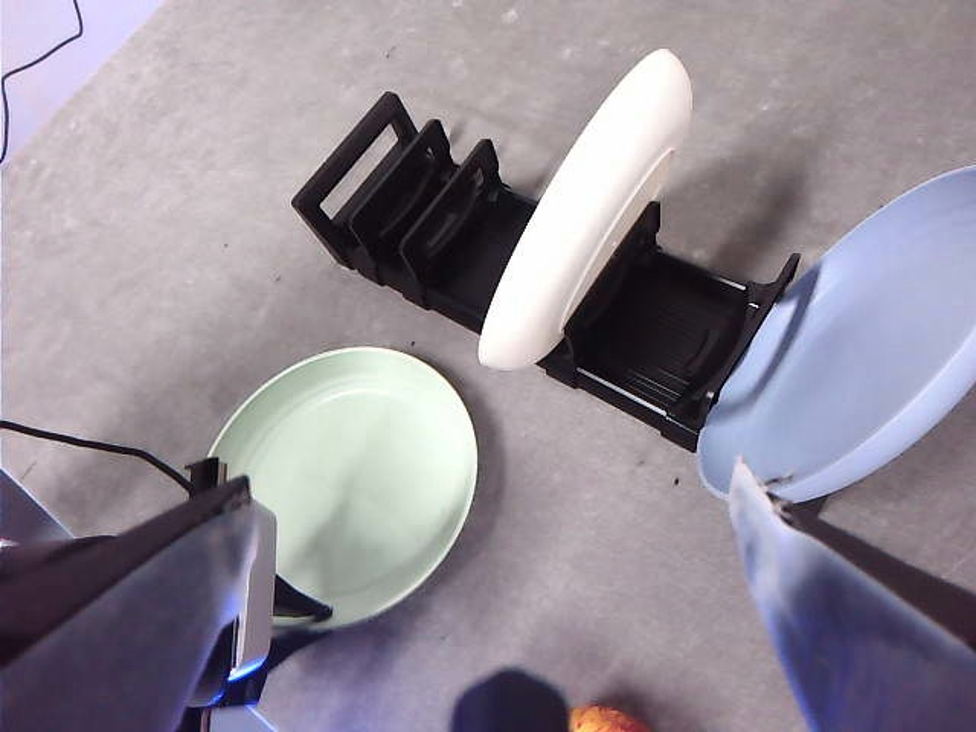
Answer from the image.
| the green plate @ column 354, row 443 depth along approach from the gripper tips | 31.6 centimetres |
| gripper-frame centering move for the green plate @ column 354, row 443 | 10.2 centimetres to the left / 15.5 centimetres down |
